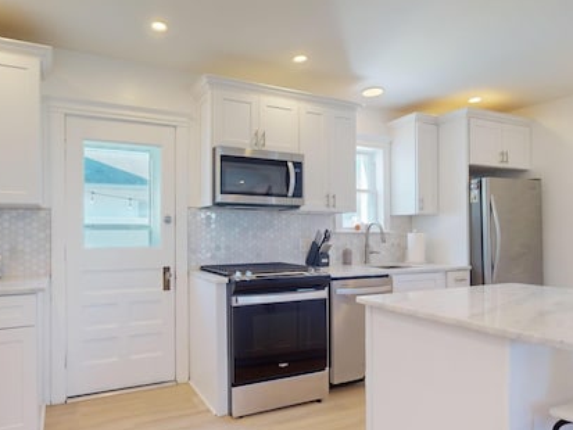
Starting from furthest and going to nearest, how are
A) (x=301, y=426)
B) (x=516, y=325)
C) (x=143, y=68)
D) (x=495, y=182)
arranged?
(x=495, y=182) > (x=143, y=68) > (x=301, y=426) > (x=516, y=325)

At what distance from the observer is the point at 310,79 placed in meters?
3.50

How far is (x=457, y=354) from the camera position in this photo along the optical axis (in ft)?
4.94

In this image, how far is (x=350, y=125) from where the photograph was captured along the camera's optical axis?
12.0ft

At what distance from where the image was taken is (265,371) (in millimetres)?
2651

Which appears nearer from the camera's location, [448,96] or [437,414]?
[437,414]

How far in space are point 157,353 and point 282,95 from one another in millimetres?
2324

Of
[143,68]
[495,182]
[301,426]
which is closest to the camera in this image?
[301,426]

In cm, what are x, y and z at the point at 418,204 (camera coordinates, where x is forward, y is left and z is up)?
(411, -131, 10)

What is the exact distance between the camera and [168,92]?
10.2 ft

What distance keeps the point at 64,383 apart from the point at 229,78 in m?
2.62

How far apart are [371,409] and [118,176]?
235 centimetres

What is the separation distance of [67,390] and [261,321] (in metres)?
1.51

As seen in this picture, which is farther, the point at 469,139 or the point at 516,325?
the point at 469,139

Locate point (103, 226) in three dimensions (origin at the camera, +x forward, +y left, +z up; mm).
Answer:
(2846, 1404, -90)

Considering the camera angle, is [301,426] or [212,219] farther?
[212,219]

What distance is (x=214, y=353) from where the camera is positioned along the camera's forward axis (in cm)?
259

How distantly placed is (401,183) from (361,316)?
1.72 m

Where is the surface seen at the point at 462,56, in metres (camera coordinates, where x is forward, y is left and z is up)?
(3.19, -1.33, 1.21)

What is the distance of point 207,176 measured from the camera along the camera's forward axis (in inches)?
118

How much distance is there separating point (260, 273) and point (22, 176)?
1.64 m

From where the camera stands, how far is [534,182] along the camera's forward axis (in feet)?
13.8

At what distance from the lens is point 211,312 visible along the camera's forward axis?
104 inches
